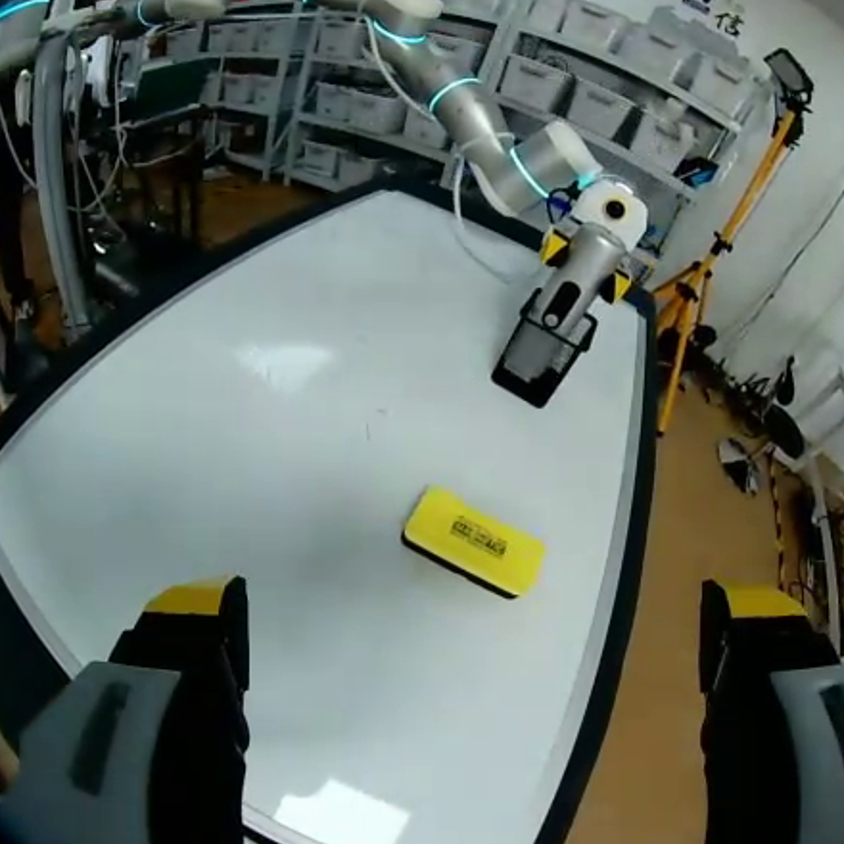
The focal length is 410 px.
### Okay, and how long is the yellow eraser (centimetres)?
11.1cm

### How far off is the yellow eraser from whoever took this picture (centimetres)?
30.5cm

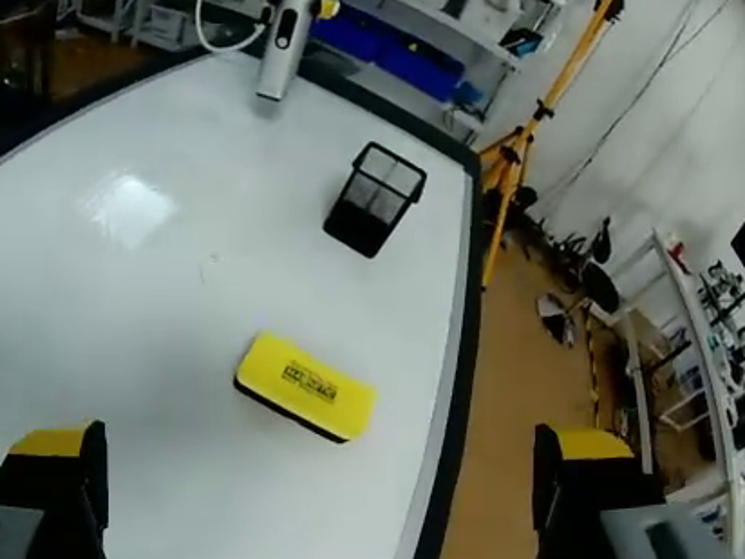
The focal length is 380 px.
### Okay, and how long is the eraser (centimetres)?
11.5cm

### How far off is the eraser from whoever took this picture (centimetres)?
29.2cm

